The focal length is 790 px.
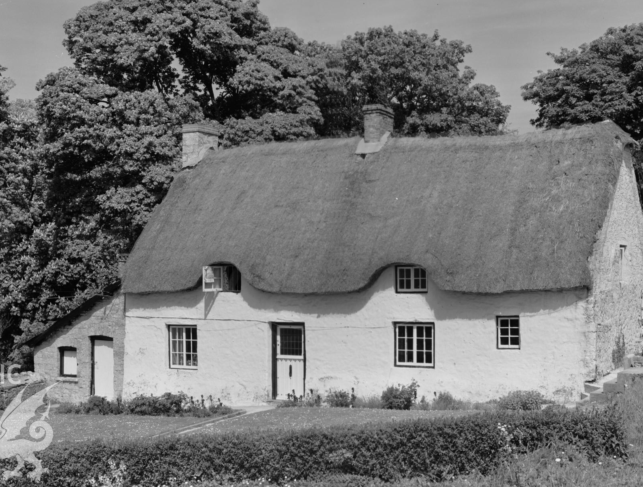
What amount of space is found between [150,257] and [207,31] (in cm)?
955

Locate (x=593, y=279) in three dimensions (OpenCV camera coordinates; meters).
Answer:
(5.95, 0.79, 17.30)

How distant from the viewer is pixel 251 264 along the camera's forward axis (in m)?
20.0

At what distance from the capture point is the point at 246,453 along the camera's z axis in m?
11.6

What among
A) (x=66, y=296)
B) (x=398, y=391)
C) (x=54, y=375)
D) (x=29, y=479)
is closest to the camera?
(x=29, y=479)

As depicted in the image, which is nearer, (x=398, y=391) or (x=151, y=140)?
(x=398, y=391)

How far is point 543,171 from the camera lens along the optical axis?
19.1 meters

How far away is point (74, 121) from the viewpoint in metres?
25.5

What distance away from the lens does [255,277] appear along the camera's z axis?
19879mm

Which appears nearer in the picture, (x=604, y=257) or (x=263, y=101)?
(x=604, y=257)

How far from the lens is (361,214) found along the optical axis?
65.6 feet

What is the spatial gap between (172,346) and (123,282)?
2227mm

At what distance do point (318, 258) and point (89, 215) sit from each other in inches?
415

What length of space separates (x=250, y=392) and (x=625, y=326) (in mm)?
9549

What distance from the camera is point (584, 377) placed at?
17041 mm

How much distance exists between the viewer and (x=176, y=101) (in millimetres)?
26828

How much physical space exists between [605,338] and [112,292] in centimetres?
1377

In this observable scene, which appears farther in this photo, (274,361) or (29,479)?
(274,361)

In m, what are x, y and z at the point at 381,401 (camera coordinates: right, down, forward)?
(1.34, 3.54, 17.92)

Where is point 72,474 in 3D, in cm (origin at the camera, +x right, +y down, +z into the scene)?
(-368, 341, 1188)

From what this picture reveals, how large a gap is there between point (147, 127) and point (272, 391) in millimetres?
10012

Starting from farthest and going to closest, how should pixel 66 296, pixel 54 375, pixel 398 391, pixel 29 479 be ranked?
pixel 66 296 → pixel 54 375 → pixel 398 391 → pixel 29 479

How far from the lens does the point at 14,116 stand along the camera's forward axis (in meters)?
28.5
